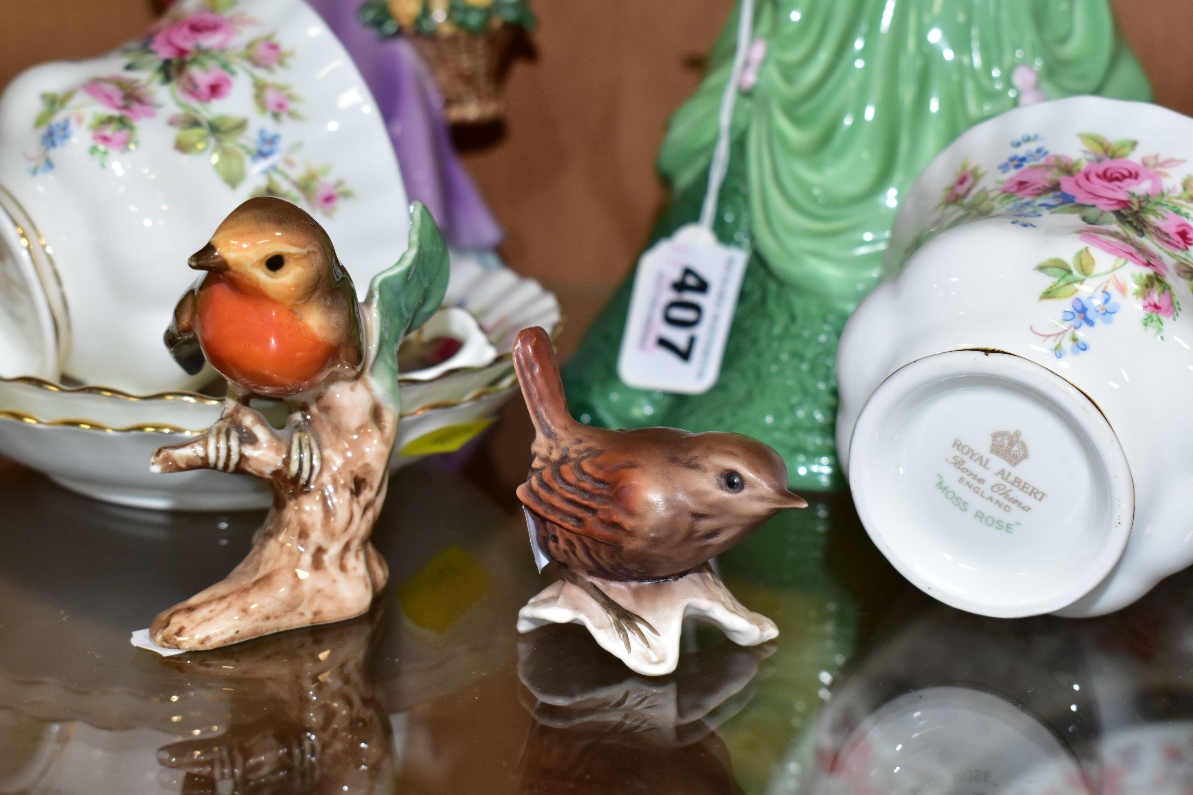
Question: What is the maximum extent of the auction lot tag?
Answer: In the real world, the longest dimension of the auction lot tag is about 0.034 m.

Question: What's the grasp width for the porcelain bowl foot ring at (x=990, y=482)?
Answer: From the image, the width of the porcelain bowl foot ring at (x=990, y=482) is estimated at 0.046 m.

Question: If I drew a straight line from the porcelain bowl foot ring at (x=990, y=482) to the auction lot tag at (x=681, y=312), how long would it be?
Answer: The porcelain bowl foot ring at (x=990, y=482) and the auction lot tag at (x=681, y=312) are 0.100 m apart.

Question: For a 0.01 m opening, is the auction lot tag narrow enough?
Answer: no

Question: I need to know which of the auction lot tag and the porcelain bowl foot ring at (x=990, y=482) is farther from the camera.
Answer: Of the auction lot tag and the porcelain bowl foot ring at (x=990, y=482), the one farther from the camera is the auction lot tag.

